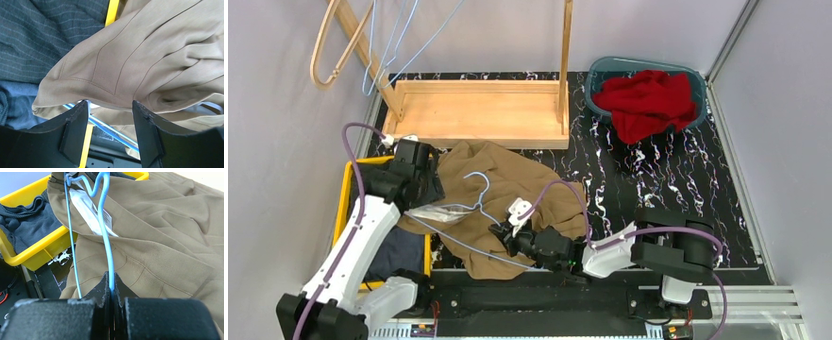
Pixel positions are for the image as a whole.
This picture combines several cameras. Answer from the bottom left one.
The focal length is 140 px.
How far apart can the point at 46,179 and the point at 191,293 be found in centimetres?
45.9

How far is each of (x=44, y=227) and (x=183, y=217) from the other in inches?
12.25

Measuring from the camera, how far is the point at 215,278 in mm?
171

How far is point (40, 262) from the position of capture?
0.927 feet

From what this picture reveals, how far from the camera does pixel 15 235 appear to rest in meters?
0.333

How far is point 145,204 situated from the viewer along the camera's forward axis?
27.0 cm

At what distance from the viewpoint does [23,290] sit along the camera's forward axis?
10.08 inches

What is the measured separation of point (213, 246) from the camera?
0.242 metres

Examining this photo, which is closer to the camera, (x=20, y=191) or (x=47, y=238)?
(x=47, y=238)

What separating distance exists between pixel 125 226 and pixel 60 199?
5.81 inches

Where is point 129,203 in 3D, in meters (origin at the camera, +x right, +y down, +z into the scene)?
(0.034, -0.114, 0.285)

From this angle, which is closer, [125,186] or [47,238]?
[47,238]

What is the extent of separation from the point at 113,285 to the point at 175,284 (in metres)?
0.102

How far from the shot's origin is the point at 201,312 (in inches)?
1.25

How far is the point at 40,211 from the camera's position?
370mm

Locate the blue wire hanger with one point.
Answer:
(106, 238)

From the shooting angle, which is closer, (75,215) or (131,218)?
(131,218)

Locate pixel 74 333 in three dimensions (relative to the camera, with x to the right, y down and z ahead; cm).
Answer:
(-0.8, 1.6, 2.9)
